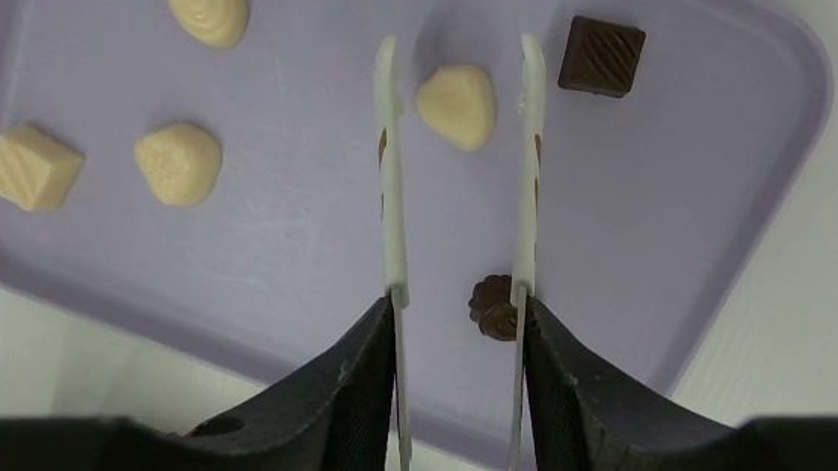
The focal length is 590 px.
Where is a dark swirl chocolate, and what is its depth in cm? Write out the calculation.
Pixel: (604, 50)
Opposite edges: (567, 50), (636, 67)
Size in the image = √((636 - 567)² + (67 - 50)²) = 71 px
Real size ≈ 2.6 cm
Distance from the camera = focal length × real size / size in the image = 590 × 2.6 / 71 = 21.6 cm
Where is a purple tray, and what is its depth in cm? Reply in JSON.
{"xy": [668, 178], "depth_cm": 24.1}
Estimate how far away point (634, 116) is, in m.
0.235
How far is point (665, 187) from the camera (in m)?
0.242
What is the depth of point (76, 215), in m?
0.246
